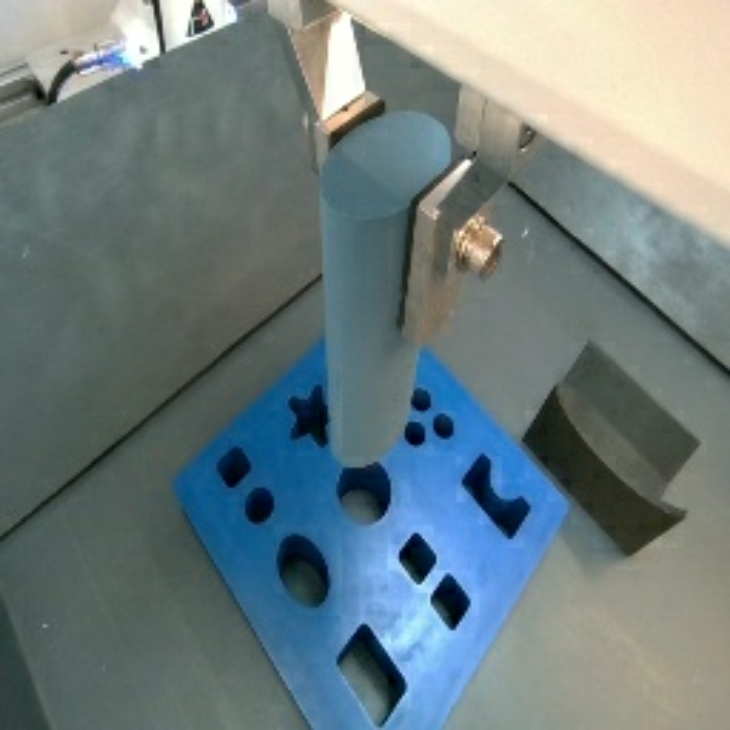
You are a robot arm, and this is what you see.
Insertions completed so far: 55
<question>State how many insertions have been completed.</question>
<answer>55 insertions have been completed so far.</answer>
<question>Range to the surface at 392,161? A rough figure will do.</question>
<answer>approx. 12 cm</answer>
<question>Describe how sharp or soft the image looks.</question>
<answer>The image looks somewhat soft and low in resolution, though the main shapes are still clear.</answer>
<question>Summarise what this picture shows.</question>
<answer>A metal gripper holds a grey cylinder above a blue board with variously shaped holes, while a dark grey block with a curved cutout lies on the grey surface nearby.</answer>
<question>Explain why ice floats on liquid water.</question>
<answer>Ice floats because water expands as it freezes, making ice less dense than liquid water.</answer>
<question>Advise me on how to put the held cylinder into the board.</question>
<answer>Keep the cylinder upright and line it up with the matching round hole before lowering it gently.</answer>
